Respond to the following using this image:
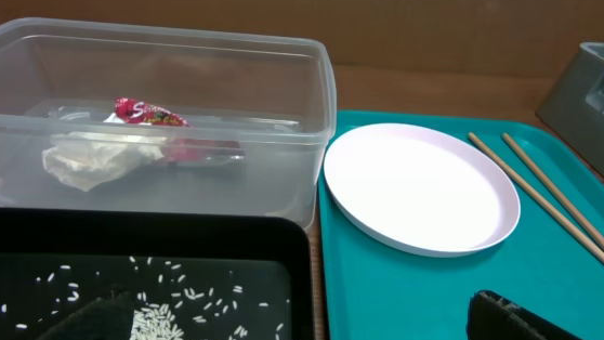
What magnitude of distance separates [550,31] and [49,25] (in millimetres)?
698

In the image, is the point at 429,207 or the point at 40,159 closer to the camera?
the point at 40,159

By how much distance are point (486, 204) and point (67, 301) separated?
357mm

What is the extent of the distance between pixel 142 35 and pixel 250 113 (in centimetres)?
13.8

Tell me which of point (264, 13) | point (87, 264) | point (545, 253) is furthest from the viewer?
point (264, 13)

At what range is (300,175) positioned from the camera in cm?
26.5

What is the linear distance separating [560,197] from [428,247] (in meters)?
0.186

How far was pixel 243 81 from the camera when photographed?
0.395m

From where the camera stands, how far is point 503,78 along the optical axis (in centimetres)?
61.5

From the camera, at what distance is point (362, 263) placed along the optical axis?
281 millimetres

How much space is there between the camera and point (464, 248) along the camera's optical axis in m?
0.287

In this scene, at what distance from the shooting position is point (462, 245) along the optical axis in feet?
0.976

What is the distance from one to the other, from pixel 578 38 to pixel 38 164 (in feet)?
2.491

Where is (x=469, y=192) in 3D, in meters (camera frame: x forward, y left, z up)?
(0.352, -0.169, -0.022)

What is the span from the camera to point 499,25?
56.5 cm

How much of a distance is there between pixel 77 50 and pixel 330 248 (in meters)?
0.331

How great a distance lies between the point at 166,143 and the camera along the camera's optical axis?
23.4 cm

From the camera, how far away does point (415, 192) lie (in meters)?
0.348

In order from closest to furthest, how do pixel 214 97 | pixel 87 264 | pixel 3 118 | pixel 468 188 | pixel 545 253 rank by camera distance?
pixel 3 118 < pixel 87 264 < pixel 545 253 < pixel 468 188 < pixel 214 97

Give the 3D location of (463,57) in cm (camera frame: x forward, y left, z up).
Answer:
(60.0, -27.5, 19.0)

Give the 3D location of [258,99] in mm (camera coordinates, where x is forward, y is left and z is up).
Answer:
(409, 50, 82)

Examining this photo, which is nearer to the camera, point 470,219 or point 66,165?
point 66,165

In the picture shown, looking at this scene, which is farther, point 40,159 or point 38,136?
point 40,159
